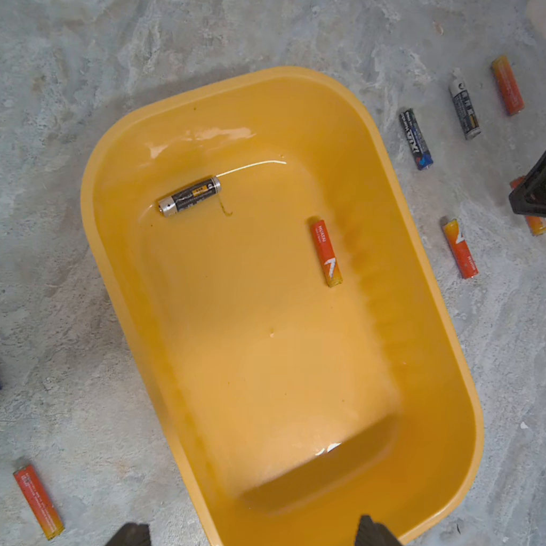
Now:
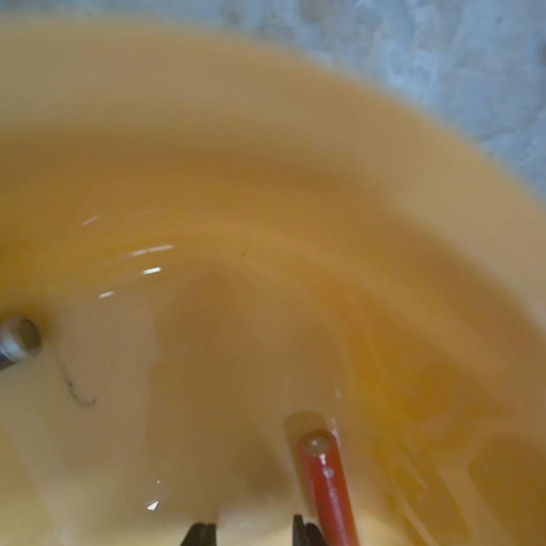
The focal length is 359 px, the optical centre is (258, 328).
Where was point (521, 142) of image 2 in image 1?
[377, 132]
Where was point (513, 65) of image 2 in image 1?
[371, 113]
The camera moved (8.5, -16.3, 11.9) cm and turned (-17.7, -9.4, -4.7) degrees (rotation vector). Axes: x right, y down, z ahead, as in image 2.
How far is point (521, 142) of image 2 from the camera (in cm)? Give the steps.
Match in image 1: (377, 132)
Lens distortion: small, but non-square pixels can throw off triangulation
Depth ≈ 7.8 cm
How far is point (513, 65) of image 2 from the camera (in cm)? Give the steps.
Match in image 1: (371, 113)
Lens distortion: small, but non-square pixels can throw off triangulation
Depth ≈ 7.5 cm
